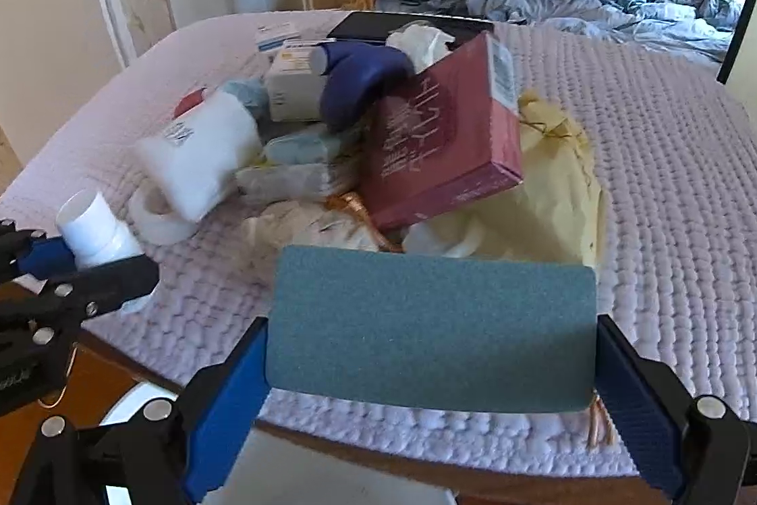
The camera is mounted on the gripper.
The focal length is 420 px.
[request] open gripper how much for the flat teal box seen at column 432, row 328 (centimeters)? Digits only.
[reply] 4.0
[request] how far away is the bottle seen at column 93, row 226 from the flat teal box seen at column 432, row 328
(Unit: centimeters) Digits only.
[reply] 13.6
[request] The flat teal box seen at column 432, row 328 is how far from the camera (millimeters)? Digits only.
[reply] 104
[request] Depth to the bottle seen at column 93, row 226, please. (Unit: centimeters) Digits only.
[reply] 12.2
